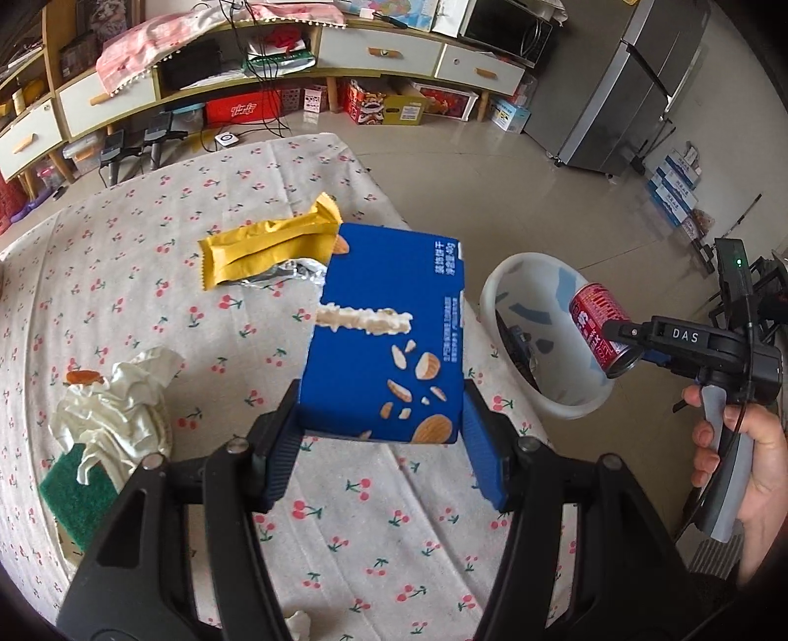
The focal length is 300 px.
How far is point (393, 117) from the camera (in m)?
0.993
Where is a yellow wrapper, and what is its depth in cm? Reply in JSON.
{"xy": [266, 247], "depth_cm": 20.9}
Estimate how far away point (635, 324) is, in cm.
18.1
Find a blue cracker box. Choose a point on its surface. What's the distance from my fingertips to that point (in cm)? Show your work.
Where the fingertips would meet: pixel (380, 389), depth ≈ 13.1 cm
Blue cracker box: pixel (389, 336), depth ≈ 11.1 cm
Ahead = object depth - fingertip depth = 11.1 - 13.1 = -2.0 cm
Right of the fingertips ≈ 0.3 cm
Down from the fingertips ≈ -2.5 cm
Total distance = √(ahead² + right² + down²) = √((-2.0)² + 0.3² + (-2.5)²) = 3.2 cm
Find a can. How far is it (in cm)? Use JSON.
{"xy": [599, 328], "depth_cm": 21.9}
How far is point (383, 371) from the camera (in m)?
0.106
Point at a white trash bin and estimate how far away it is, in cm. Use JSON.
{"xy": [498, 286], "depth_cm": 28.5}
